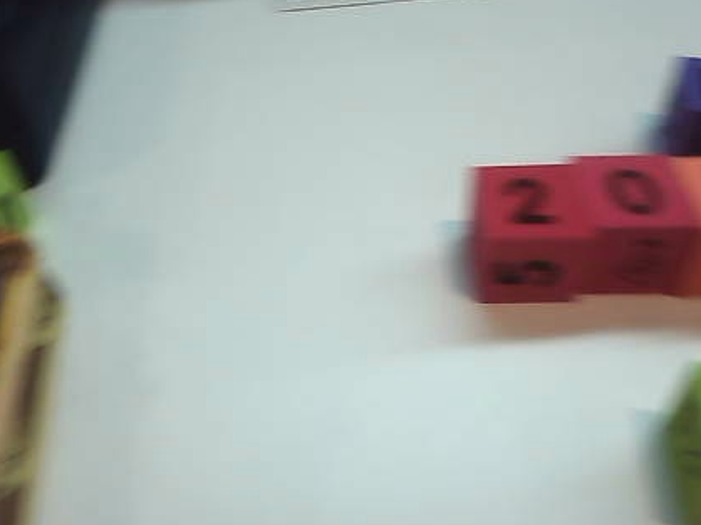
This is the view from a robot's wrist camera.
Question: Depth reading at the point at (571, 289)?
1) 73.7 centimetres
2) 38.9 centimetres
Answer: 2

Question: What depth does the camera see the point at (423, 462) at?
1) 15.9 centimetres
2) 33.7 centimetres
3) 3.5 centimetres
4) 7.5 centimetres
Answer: 2

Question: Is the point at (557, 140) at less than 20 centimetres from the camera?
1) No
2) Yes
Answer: 1

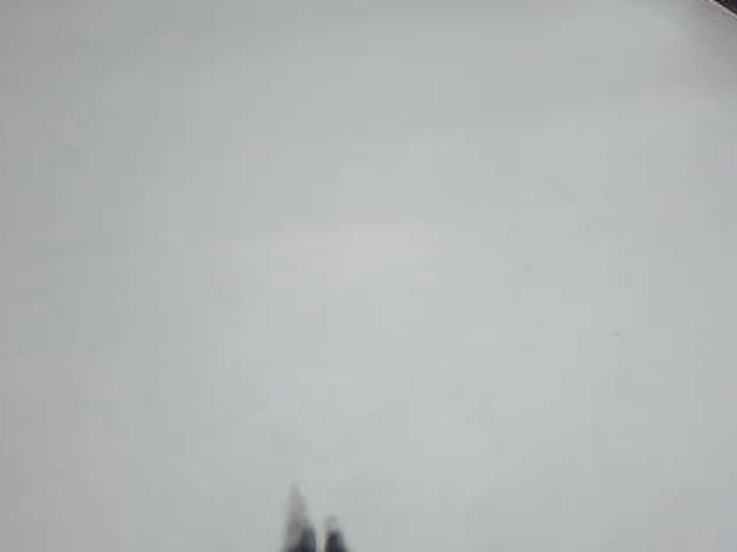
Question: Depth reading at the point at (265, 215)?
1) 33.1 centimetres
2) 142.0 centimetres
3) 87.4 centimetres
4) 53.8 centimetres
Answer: 1

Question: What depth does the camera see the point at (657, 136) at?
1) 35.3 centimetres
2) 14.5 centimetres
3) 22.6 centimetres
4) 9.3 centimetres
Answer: 1

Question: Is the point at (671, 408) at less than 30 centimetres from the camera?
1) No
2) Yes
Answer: 2

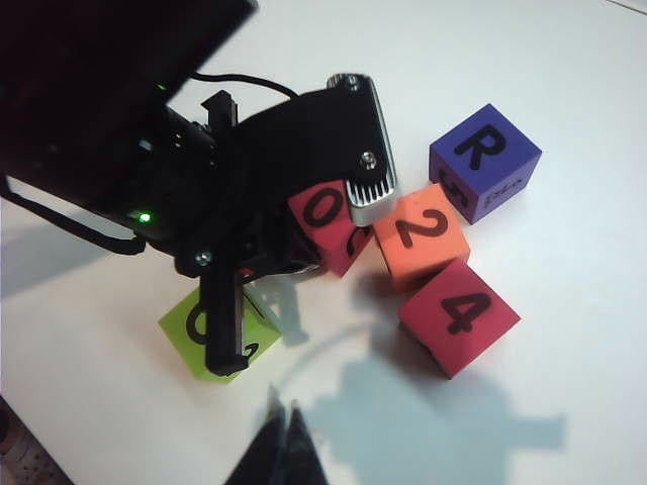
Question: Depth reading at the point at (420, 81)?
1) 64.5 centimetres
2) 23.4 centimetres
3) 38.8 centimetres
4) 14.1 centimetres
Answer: 3

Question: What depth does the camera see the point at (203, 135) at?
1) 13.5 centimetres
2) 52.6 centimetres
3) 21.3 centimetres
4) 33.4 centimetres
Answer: 3

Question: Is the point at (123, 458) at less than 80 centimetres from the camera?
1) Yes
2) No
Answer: 1

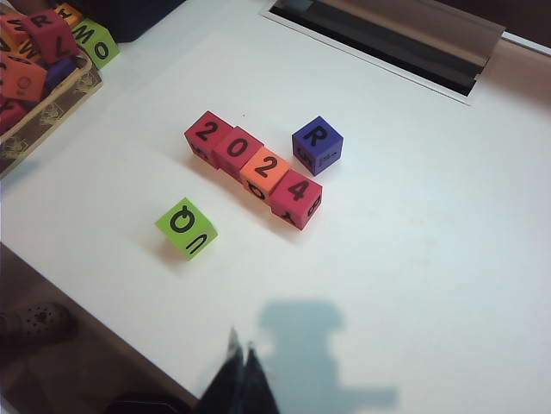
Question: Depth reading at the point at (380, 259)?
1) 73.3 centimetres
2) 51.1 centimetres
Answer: 2

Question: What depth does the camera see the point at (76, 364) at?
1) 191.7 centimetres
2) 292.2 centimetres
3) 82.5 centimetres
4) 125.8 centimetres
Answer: 4

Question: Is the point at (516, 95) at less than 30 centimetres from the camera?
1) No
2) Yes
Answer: 1

